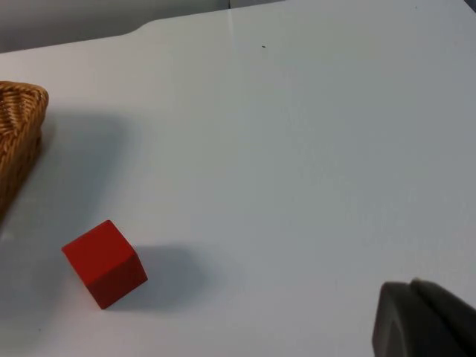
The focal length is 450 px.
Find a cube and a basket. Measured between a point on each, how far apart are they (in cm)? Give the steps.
Cube: at (105, 262), depth ≈ 39.5 cm
Basket: at (18, 134), depth ≈ 49.1 cm
Offset in the image plane ≈ 17.2 cm
Depth offset = 49.1 - 39.5 = 9.6 cm
Straight-line distance = sqrt(offset in the image plane^2 + depth offset^2) = sqrt(17.2^2 + 9.6^2) = 19.7 cm
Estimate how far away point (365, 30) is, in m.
0.68
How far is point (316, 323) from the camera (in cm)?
40.3
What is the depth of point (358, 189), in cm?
49.4
